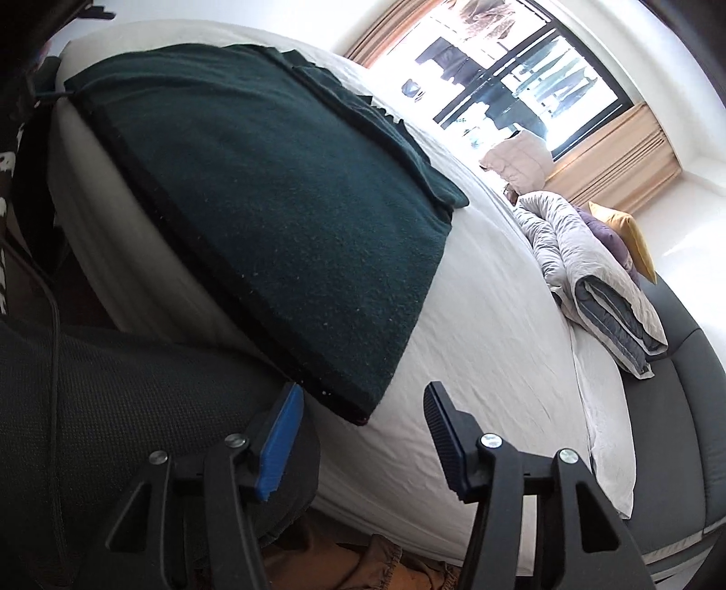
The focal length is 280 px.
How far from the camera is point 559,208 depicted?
3.455 feet

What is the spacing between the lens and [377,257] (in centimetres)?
22.9

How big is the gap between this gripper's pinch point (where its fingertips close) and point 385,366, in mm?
52

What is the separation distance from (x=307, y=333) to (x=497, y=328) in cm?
27.7

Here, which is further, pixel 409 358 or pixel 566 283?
pixel 566 283

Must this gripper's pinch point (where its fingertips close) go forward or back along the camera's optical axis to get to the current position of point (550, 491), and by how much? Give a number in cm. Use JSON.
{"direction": "back", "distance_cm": 7.2}

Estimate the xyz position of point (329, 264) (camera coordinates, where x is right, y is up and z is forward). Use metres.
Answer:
(-0.024, 0.032, 0.190)

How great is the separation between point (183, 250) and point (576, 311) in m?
1.16

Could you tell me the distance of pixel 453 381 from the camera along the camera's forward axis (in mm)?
230

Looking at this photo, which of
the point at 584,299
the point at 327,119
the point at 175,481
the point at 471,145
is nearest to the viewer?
the point at 175,481

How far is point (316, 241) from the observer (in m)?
0.19

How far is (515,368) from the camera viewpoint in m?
0.33

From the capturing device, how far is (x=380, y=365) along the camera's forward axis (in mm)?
178

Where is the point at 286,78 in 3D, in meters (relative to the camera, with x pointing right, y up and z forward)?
(-0.122, 0.367, 0.316)

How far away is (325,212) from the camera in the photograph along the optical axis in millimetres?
215

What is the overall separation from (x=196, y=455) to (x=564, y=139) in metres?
3.08

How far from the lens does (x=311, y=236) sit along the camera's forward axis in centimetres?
19.2

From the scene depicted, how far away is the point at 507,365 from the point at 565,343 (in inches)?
21.33

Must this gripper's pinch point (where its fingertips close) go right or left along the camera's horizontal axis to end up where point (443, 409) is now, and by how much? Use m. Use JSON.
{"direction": "right", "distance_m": 0.027}

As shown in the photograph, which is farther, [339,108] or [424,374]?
[339,108]

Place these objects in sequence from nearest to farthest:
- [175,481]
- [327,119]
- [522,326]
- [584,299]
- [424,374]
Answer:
1. [175,481]
2. [424,374]
3. [327,119]
4. [522,326]
5. [584,299]

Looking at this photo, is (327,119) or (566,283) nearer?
(327,119)

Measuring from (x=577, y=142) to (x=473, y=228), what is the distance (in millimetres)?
2456

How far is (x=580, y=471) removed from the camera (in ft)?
0.18

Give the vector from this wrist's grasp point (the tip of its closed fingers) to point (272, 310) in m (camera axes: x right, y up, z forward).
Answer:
(-0.052, 0.037, 0.021)

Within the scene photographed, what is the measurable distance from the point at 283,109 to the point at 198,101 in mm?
109

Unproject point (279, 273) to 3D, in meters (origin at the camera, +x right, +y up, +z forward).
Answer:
(-0.051, 0.022, 0.162)
